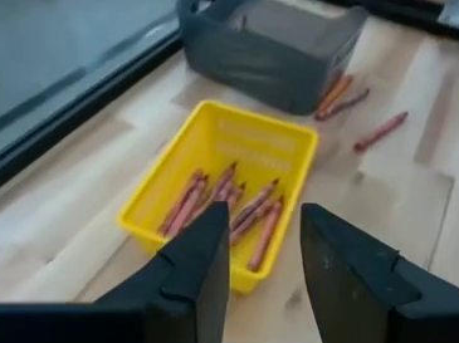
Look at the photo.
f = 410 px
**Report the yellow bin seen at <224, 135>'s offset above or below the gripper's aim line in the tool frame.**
Down 0.064m.

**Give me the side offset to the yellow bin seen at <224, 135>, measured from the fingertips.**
Left 0.016m.

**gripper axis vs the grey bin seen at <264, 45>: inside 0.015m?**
No.

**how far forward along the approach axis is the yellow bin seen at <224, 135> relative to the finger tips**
0.274m.

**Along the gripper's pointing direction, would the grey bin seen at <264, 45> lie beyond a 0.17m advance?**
Yes.

